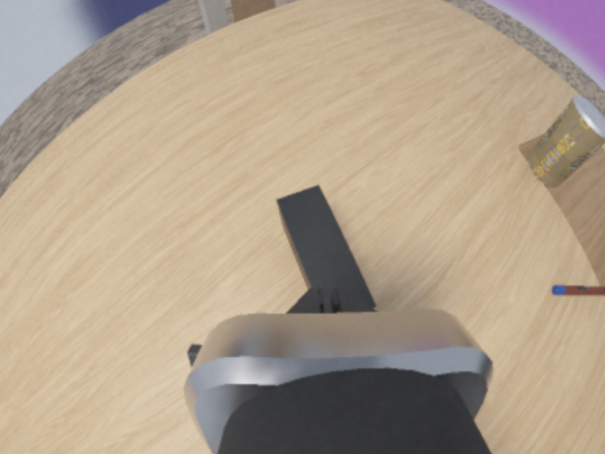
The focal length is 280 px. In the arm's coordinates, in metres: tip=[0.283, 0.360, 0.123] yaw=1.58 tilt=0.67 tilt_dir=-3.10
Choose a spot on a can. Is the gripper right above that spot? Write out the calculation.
Can: pixel (568, 142)
Where the gripper would land if it went straight down: (322, 310)
Offset right in the image ~ 0.297 m
Offset up in the image ~ 0.160 m
Image right, in the arm's axes = (cos(yaw), sin(yaw)) = (cos(1.58), sin(1.58)) = (-0.009, 1.000)
Image up, in the arm's axes = (-sin(yaw), cos(yaw)) = (-1.000, -0.009)
Move = offset right * image right + offset up * image up = 0.297 * (-0.009, 1.000) + 0.160 * (-1.000, -0.009) = (-0.163, 0.296) m
Goal = tip + move = (0.283, 0.360) + (-0.163, 0.296) = (0.120, 0.656) m
Distance to move = sqrt((-0.163)**2 + 0.296**2) = 0.338 m
Lined up (within 0.02 m)? 0.338 >= 0.02, so no
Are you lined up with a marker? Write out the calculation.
Marker: pixel (580, 290)
Where the gripper would land if it went straight down: (322, 310)
Offset right in the image ~ 0.313 m
Offset up in the image ~ -0.002 m
Image right, in the arm's axes = (cos(yaw), sin(yaw)) = (cos(1.58), sin(1.58)) = (-0.009, 1.000)
Image up, in the arm's axes = (-sin(yaw), cos(yaw)) = (-1.000, -0.009)
Move = offset right * image right + offset up * image up = 0.313 * (-0.009, 1.000) + (-0.002) * (-1.000, -0.009) = (-0.001, 0.313) m
Goal = tip + move = (0.283, 0.360) + (-0.001, 0.313) = (0.282, 0.673) m
Distance to move = sqrt((-0.001)**2 + 0.313**2) = 0.313 m
Lined up (within 0.02 m)? 0.313 >= 0.02, so no
